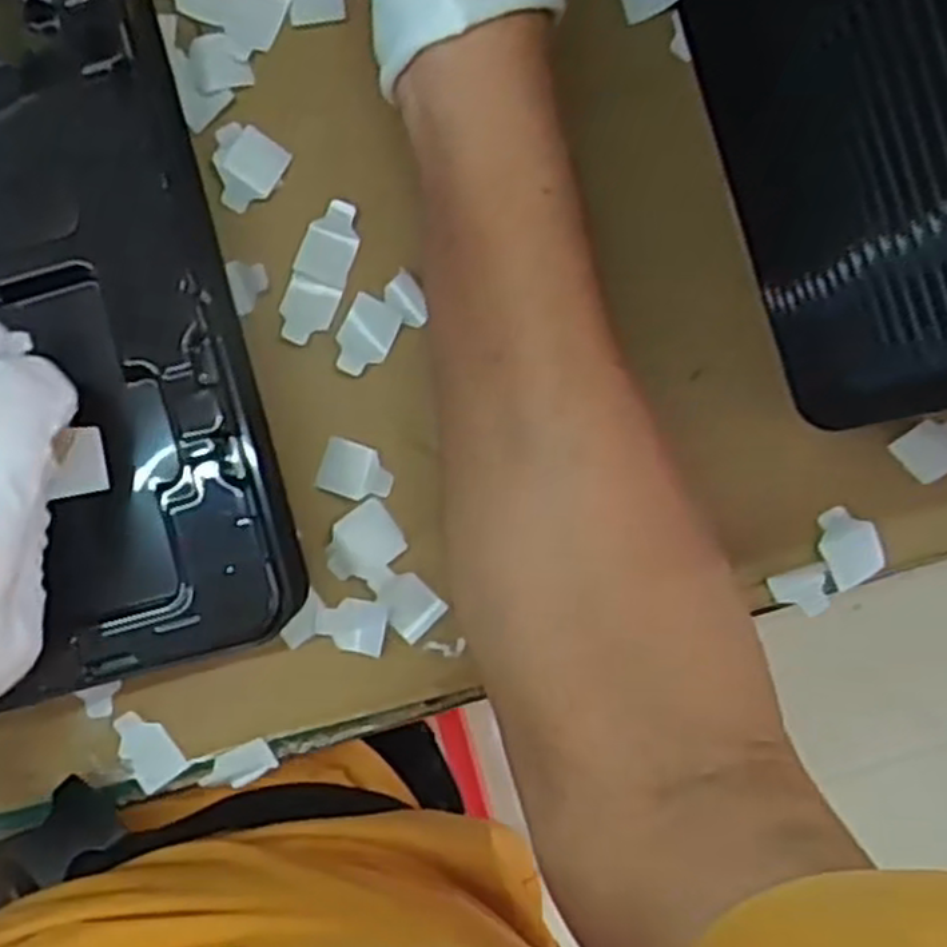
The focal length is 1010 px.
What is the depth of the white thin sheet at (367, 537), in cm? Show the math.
Edge pixels: (334, 575), (393, 516)
Physical span ≈ 2.7 cm
Apparent span = √((393 - 334)² + (575 - 516)²) = 83 px
Distance from the camera = focal length × physical span / apparent span = 1010 × 2.7 / 83 = 32.9 cm
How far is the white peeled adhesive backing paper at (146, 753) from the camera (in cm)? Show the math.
Edge pixels: (117, 718), (168, 786)
Physical span ≈ 2.9 cm
Apparent span = √((168 - 117)² + (786 - 718)²) = 85 px
Distance from the camera = focal length × physical span / apparent span = 1010 × 2.9 / 85 = 34.5 cm
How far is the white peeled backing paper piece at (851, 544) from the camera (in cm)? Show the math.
Edge pixels: (833, 508), (867, 583)
Physical span ≈ 2.6 cm
Apparent span = √((867 - 833)² + (583 - 508)²) = 82 px
Distance from the camera = focal length × physical span / apparent span = 1010 × 2.6 / 82 = 32.0 cm
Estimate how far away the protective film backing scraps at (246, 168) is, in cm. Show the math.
Edge pixels: (237, 123), (237, 213)
Physical span ≈ 2.9 cm
Apparent span = 213 - 123 = 90 px
Distance from the camera = focal length × physical span / apparent span = 1010 × 2.9 / 90 = 32.5 cm
